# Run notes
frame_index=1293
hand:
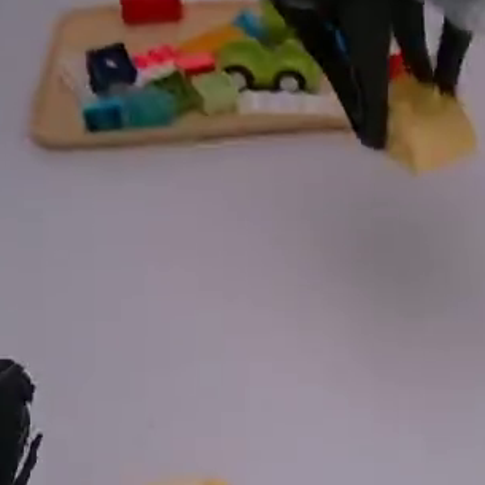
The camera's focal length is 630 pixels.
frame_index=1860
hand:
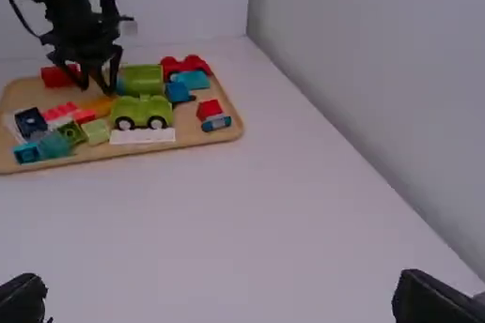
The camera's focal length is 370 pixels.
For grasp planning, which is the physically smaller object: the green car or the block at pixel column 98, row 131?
block
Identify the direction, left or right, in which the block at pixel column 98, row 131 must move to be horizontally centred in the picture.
right
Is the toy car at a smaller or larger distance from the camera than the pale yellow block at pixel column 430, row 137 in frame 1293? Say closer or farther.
farther
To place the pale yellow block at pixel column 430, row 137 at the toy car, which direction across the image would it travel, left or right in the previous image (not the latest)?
left
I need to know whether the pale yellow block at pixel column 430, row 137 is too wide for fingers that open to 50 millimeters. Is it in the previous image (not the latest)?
no
